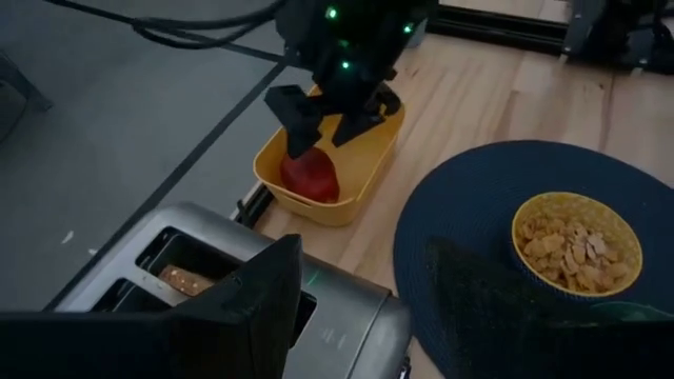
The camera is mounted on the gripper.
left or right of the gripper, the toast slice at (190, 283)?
left
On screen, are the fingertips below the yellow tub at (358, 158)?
yes
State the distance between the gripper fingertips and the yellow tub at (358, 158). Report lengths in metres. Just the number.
0.409
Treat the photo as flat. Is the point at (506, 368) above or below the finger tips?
below
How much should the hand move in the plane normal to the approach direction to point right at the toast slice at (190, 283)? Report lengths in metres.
left 0.107 / down 0.075
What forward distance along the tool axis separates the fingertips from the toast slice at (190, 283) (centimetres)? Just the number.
8.9
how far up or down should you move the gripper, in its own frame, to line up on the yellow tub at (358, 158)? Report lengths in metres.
down 0.071
